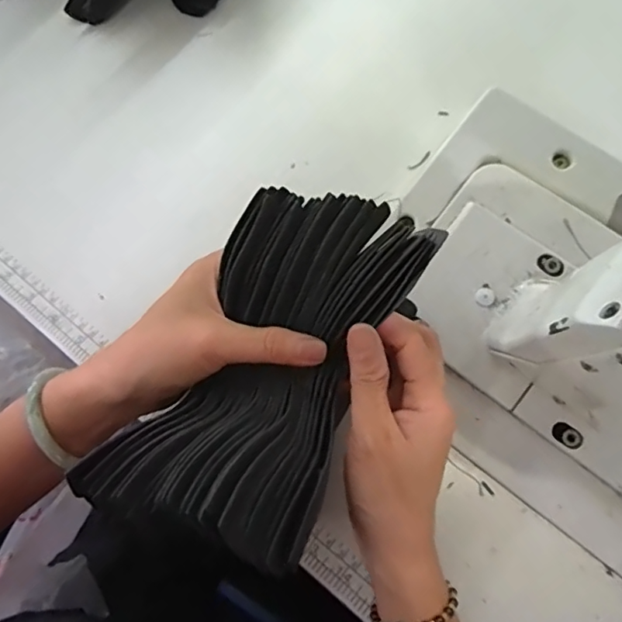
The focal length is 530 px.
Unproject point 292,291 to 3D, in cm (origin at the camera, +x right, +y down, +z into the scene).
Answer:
(-0.9, -1.0, 27.3)

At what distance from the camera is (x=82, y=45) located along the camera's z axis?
0.462m

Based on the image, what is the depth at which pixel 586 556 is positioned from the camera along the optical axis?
32.4cm

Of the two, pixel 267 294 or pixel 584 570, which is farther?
pixel 584 570

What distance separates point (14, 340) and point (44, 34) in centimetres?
27.4

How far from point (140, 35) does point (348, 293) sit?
0.345 m

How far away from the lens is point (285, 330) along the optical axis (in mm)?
274

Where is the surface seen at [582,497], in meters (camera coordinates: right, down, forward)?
(0.167, 0.115, 0.330)

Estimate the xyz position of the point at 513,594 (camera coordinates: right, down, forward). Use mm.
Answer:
(122, 171, 322)

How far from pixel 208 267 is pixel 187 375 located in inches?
2.30

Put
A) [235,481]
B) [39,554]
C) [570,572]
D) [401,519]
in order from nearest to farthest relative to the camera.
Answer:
[235,481] < [401,519] < [570,572] < [39,554]

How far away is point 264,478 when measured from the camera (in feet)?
0.771

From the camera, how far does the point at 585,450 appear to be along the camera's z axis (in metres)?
0.329

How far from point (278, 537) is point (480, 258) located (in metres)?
0.223

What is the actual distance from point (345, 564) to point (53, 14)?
0.506 m

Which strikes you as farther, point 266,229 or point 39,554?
point 39,554

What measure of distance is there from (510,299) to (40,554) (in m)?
0.395

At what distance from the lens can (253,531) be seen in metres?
0.223

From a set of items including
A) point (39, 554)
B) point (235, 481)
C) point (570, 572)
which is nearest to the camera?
point (235, 481)

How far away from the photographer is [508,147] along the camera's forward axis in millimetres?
380

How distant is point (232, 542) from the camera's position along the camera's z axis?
217 millimetres

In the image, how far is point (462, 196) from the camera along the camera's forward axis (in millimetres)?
377

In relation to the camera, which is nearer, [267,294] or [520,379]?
[267,294]
